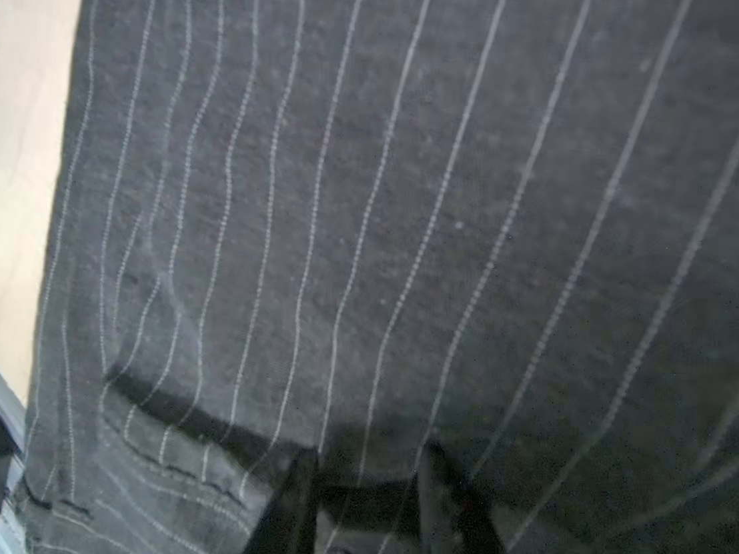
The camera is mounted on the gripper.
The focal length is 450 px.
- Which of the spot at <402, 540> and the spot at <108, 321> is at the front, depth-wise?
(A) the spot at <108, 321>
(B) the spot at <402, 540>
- (B)
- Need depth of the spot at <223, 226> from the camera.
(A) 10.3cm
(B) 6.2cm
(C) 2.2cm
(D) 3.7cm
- (A)
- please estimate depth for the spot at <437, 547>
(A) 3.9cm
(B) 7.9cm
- (B)
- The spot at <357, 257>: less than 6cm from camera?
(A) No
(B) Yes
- (A)
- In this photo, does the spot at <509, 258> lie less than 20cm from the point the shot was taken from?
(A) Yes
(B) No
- (A)
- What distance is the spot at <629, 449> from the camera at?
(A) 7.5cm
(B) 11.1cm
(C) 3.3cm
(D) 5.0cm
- (A)
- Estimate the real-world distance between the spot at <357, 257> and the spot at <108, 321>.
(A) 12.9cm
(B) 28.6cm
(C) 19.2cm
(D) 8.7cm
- (D)
